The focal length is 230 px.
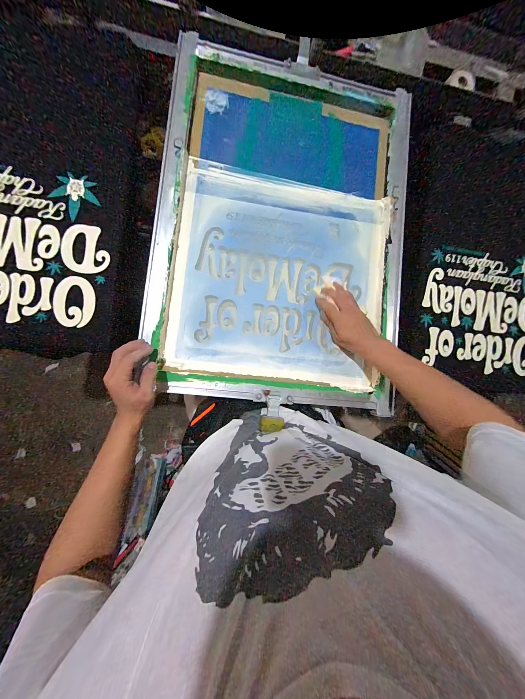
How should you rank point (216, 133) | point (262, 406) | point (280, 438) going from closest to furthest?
point (280, 438), point (262, 406), point (216, 133)

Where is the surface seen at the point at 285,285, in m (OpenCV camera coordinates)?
(0.053, -0.148, 0.523)

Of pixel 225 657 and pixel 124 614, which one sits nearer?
pixel 225 657

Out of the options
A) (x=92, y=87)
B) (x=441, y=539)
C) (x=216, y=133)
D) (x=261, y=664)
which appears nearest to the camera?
(x=261, y=664)

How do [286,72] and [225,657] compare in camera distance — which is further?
[286,72]

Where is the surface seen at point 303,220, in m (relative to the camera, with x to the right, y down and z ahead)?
(0.096, -0.301, 0.527)

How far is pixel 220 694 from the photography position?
12.3cm

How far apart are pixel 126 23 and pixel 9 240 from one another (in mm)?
617

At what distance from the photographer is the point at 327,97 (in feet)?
1.763

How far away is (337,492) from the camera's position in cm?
22.5

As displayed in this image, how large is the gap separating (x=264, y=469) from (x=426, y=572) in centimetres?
18.2

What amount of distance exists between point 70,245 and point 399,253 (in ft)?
2.377

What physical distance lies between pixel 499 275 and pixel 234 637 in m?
0.874

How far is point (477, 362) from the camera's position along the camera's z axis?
589 millimetres

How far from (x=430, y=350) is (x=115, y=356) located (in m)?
0.698

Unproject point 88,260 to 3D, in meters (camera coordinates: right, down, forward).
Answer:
(-0.374, -0.190, 0.483)

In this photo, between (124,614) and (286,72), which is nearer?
(124,614)

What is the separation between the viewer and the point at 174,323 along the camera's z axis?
465mm

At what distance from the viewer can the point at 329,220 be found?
538 millimetres

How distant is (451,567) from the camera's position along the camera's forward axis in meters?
0.149

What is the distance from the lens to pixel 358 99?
1.758 feet

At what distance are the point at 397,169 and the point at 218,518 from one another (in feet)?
2.523

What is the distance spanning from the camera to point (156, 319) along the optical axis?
437mm
